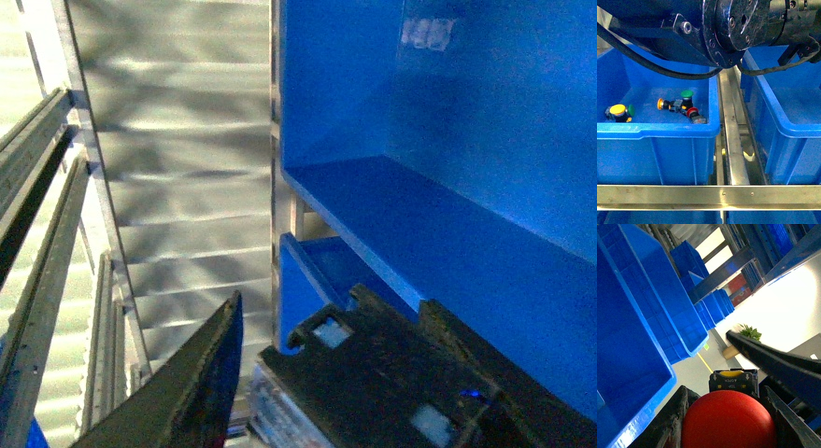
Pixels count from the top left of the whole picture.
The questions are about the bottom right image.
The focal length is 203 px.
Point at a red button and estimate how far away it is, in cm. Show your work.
Location: (727, 432)
Edge pixels: (682, 428), (774, 428)
Apparent size = 774 − 682 = 92 px
Real size ≈ 3.5 cm
Distance = focal length × real size / apparent size = 203 × 3.5 / 92 = 7.7 cm
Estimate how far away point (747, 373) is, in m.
0.100
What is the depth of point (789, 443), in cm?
7.3
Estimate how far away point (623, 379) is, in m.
0.374
